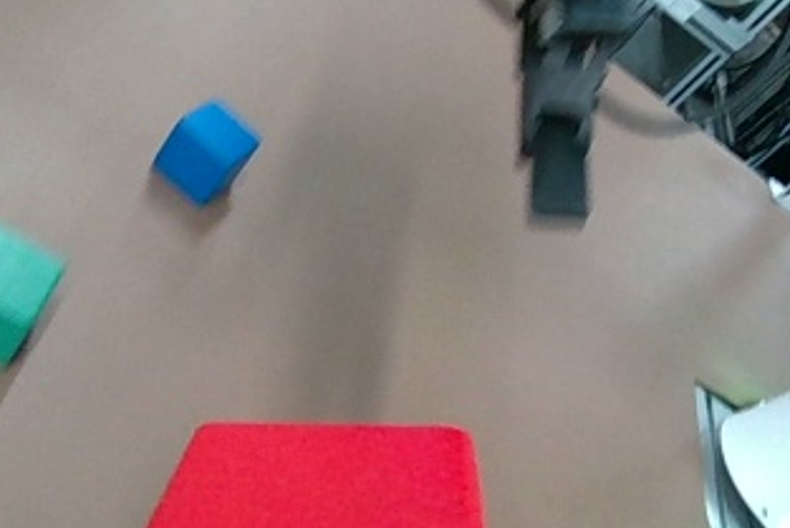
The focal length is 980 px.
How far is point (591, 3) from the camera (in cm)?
40.9
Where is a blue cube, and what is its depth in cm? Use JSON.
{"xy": [210, 142], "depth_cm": 72.2}
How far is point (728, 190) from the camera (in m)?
1.45
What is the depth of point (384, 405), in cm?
73.3
